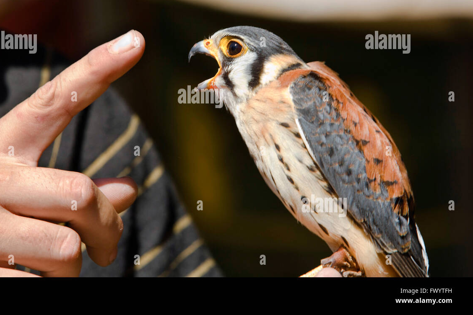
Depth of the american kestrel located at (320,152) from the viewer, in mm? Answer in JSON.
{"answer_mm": 203}
